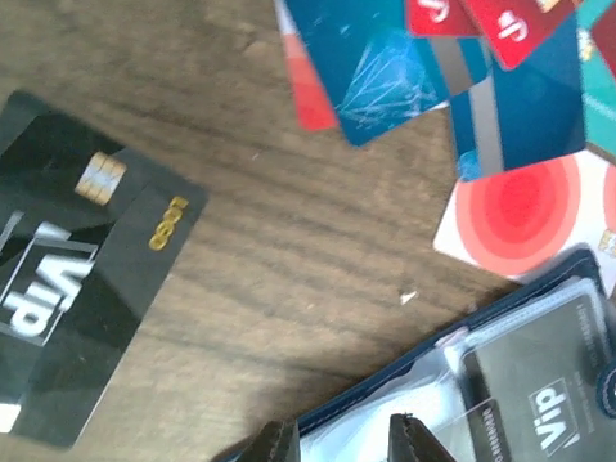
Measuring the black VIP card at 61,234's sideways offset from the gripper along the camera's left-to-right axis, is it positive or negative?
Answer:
negative
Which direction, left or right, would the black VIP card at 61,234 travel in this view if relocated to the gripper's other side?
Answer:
right
